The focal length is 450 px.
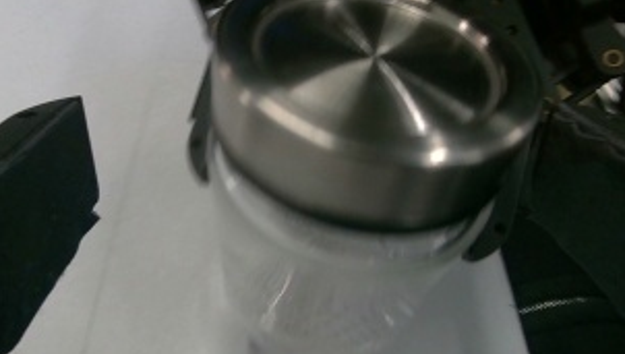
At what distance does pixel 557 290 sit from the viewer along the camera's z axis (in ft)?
0.775

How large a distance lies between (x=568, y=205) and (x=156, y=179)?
0.673ft

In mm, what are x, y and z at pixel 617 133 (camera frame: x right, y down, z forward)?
(49, -7, 74)

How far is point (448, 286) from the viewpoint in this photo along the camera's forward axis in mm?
231

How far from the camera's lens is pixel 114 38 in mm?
296

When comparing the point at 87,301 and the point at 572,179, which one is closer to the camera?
the point at 572,179

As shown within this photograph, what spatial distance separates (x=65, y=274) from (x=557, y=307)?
0.240 m

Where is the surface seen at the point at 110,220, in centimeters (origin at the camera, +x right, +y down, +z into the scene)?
(-10.3, 2.2, 22.4)

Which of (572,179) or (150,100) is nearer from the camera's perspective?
(572,179)

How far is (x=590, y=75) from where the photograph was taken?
0.133 m

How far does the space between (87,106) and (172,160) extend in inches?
2.63

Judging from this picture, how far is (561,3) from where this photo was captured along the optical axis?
0.128 metres

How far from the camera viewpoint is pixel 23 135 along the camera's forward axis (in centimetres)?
6.6

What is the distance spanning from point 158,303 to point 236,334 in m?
0.039

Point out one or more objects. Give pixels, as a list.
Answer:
- clear jar (317, 299)
- lid (371, 85)

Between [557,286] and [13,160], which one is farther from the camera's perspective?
[557,286]

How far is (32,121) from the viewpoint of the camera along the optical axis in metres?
0.070

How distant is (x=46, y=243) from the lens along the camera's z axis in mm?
70
